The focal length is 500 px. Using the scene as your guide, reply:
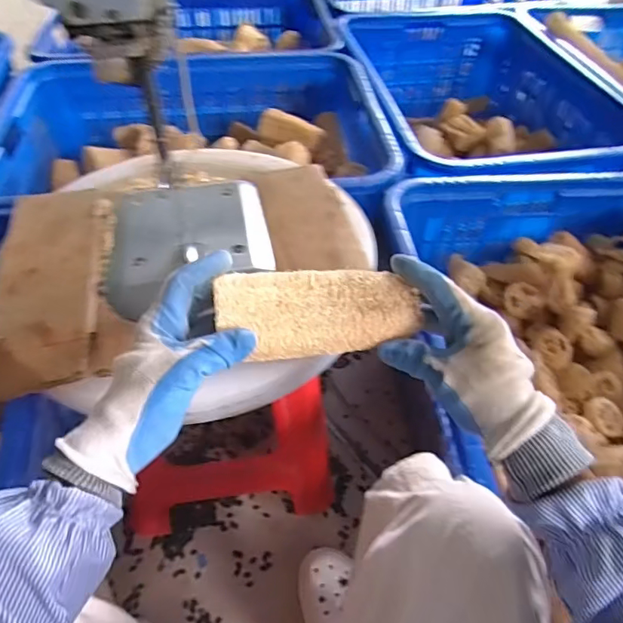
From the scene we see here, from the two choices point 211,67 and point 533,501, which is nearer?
point 533,501

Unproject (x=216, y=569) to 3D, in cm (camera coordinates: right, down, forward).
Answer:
(-16.0, 43.6, 85.0)

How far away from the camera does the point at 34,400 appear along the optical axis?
61.2 cm

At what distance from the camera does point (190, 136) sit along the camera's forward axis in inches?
48.61

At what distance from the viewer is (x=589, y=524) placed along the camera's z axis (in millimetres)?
323

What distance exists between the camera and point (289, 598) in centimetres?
81.8

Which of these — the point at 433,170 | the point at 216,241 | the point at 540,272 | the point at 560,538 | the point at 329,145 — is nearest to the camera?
the point at 560,538

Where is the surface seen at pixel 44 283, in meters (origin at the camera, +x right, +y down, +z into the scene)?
(-0.308, -0.033, 0.578)

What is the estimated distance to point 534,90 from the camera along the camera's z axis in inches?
59.28

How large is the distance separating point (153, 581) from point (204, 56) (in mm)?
1230

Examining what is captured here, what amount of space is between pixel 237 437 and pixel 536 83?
1338 millimetres

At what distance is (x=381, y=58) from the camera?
5.471 ft

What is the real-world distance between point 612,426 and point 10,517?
32.55 inches

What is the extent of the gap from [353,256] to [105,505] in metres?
0.394

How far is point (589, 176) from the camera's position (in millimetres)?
1019

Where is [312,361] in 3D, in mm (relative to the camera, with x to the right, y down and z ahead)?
(1, 51, 512)

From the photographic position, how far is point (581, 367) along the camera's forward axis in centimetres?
86.9

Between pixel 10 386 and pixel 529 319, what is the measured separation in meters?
0.823

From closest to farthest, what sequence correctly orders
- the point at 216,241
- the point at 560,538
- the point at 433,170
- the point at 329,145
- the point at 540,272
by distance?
the point at 560,538 < the point at 216,241 < the point at 540,272 < the point at 433,170 < the point at 329,145

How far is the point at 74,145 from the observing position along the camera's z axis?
4.542ft

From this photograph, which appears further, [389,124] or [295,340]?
[389,124]

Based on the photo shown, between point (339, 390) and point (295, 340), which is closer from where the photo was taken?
point (295, 340)

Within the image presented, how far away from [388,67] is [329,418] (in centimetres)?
124.8
